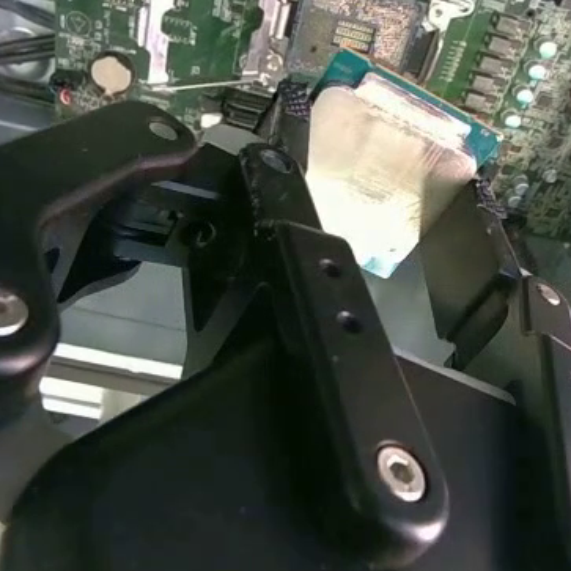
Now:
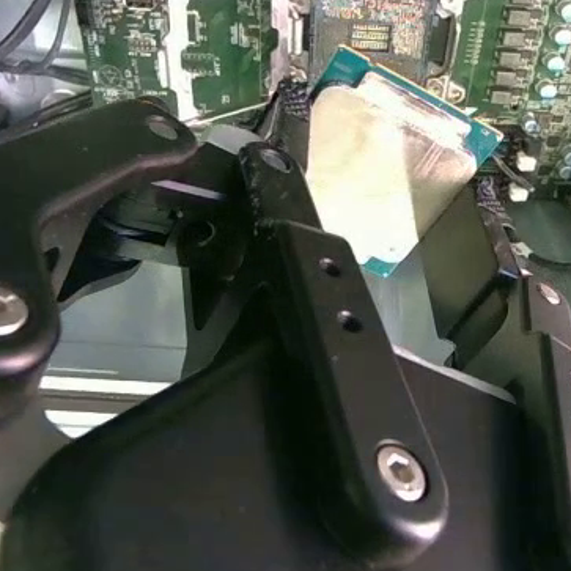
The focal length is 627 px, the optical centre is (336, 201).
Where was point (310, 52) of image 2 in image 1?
[291, 39]
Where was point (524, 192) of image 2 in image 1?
hidden
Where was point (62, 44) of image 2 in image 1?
out of view
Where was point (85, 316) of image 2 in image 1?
hidden
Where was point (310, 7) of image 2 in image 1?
out of view
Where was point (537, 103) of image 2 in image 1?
[499, 130]
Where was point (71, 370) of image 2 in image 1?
out of view
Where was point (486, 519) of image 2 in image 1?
on the gripper
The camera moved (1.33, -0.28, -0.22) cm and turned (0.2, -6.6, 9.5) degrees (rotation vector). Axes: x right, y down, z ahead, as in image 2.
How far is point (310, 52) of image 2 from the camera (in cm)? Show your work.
Match in image 1: (291, 39)
Lens distortion: small
Without the rotation = (291, 39) rotated by (-0.2, 6.6, -9.5) degrees = (337, 46)
Disparity in x = 337 − 310 = 27 px
Pixels from centre = 337 − 336 = 1 px
Depth = (focal length × move right − pixels from centre × move ahead) / disparity = (627 × 1.33 − 1 × (-0.22)) / 27 = (833.91 − (-0.22)) / 27 = 834.13 / 27 = 30.9 cm
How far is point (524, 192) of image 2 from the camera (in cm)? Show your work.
Match in image 1: hidden, so can't triangulate
Depth by eye ≈ 33.7 cm
